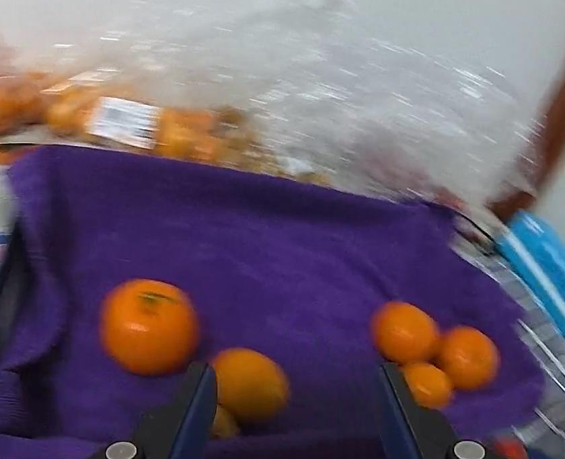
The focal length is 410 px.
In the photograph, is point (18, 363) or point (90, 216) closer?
point (18, 363)

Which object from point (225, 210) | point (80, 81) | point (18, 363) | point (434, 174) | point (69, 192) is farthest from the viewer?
point (434, 174)

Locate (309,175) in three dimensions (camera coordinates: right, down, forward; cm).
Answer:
(2.5, -5.0, 38.2)

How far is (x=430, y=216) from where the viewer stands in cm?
38.5

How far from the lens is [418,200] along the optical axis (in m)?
0.400

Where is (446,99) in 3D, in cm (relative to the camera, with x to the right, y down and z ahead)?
(13.9, -11.4, 32.2)

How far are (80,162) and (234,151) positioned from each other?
151mm

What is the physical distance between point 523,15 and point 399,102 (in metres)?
0.348

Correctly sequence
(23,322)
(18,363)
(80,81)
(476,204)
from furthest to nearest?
(476,204) > (80,81) > (23,322) > (18,363)

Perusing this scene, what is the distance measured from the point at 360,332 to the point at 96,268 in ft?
0.546

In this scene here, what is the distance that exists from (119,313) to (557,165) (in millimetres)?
735

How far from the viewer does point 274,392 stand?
0.167m

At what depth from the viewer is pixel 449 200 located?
47.0 cm

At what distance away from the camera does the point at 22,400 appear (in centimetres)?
12.1

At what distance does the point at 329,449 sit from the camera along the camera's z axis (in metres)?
0.148

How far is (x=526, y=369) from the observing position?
245mm

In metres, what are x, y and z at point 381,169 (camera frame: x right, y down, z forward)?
(0.100, -0.062, 0.410)

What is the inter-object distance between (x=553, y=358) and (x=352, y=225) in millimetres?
232

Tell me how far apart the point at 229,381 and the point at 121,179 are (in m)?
0.164

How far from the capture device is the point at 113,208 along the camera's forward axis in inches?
10.05

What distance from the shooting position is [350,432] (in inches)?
5.97

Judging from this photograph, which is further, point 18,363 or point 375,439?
point 375,439

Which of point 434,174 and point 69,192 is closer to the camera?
point 69,192
